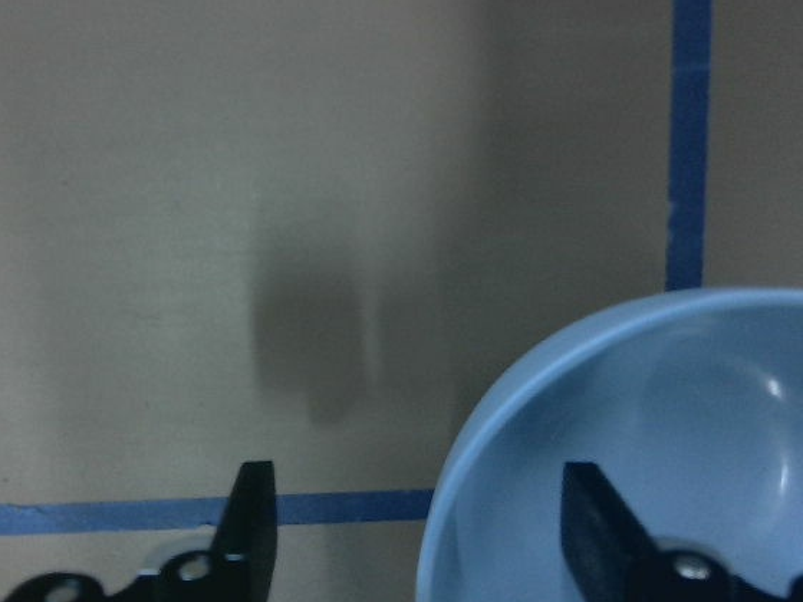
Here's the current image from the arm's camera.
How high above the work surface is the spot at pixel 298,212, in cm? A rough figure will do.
Measured up from the work surface, the spot at pixel 298,212 is at 0 cm.
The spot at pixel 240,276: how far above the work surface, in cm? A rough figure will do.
The spot at pixel 240,276 is 0 cm above the work surface.
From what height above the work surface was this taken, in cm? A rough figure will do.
The lens's height over the work surface is 19 cm.
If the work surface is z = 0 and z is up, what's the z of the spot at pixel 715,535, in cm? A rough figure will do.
The spot at pixel 715,535 is 2 cm above the work surface.
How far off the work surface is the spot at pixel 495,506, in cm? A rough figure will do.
The spot at pixel 495,506 is 2 cm above the work surface.
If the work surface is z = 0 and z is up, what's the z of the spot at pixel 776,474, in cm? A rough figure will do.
The spot at pixel 776,474 is 2 cm above the work surface.
